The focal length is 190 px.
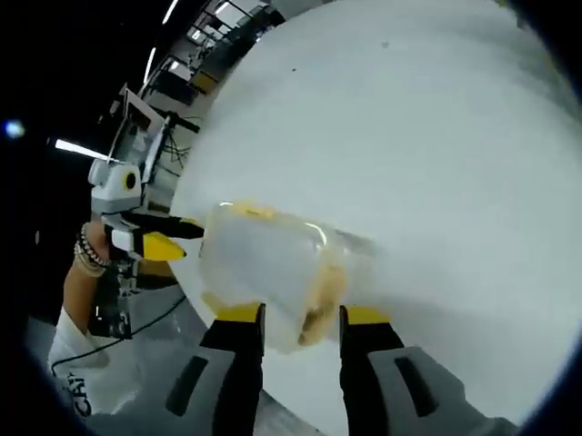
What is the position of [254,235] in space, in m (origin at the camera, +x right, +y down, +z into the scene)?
(-0.066, 0.021, 0.279)

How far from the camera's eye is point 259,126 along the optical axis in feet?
1.126

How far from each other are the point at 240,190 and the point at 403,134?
270 mm

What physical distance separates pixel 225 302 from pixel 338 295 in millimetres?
212

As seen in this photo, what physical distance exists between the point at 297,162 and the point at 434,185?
176 millimetres

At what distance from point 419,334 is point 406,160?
0.169 metres

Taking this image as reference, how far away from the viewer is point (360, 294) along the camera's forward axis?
170mm

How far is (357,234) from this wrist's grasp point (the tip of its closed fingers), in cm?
8.6

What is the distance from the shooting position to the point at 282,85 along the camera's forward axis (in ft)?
1.115

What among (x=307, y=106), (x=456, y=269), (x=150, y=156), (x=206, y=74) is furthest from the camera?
(x=206, y=74)

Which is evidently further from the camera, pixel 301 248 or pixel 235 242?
pixel 235 242

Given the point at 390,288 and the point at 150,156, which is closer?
the point at 390,288

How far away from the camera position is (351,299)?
0.175 metres

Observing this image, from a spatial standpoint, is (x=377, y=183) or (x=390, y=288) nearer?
(x=390, y=288)

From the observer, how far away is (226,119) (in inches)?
18.59

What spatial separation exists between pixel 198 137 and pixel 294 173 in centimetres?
58.1

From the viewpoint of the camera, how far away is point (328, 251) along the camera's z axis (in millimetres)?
201

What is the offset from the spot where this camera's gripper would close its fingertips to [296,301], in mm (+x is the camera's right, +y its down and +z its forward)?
(-14, 38, 84)

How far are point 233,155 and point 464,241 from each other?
1.361 ft

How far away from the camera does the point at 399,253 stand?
0.513 ft

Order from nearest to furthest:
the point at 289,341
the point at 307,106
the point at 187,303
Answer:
the point at 289,341
the point at 307,106
the point at 187,303

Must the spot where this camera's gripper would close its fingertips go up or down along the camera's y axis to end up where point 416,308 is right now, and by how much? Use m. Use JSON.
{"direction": "down", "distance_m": 0.022}

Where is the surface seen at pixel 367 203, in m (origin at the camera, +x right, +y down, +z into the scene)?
(0.070, -0.018, 0.186)

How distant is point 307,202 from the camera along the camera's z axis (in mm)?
232

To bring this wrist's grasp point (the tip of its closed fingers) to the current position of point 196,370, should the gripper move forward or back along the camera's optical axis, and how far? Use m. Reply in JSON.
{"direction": "back", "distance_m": 0.083}

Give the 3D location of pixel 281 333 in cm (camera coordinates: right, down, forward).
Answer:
(-2.2, 14.3, 21.4)

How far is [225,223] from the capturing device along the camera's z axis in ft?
1.100
